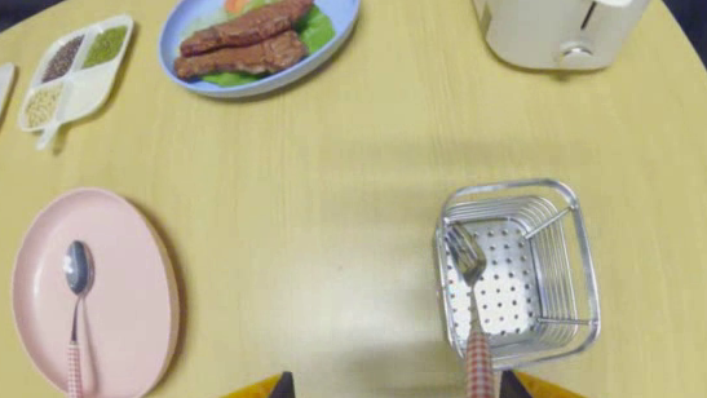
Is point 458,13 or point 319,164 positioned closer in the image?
point 319,164

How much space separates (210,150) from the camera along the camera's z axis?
0.35 metres

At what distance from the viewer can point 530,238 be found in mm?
280

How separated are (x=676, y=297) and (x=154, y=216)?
0.44 meters

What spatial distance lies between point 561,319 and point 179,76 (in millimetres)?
393

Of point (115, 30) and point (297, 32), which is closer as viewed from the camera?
point (297, 32)

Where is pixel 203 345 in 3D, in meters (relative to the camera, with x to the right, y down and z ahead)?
(-0.121, 0.129, 0.293)

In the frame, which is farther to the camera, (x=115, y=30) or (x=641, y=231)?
(x=115, y=30)

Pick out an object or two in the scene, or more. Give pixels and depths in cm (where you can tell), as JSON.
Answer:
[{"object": "fork", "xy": [476, 352]}, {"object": "wire holder", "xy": [520, 272]}, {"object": "pink plate", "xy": [96, 296], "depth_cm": 31.2}, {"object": "worktop", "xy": [344, 158], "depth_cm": 33.3}, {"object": "white divided dish", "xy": [78, 74], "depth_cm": 39.3}]

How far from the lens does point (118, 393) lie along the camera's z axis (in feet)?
0.89

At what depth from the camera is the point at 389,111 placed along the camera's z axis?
1.124ft

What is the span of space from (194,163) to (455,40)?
27.2cm

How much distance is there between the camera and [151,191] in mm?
348

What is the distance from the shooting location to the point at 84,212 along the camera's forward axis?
331 mm

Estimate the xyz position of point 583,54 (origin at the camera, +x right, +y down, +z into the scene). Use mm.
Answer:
(184, -138, 285)

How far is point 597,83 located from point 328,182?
26.6 centimetres

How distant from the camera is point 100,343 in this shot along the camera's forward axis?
0.30 m

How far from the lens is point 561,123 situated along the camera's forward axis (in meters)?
0.32
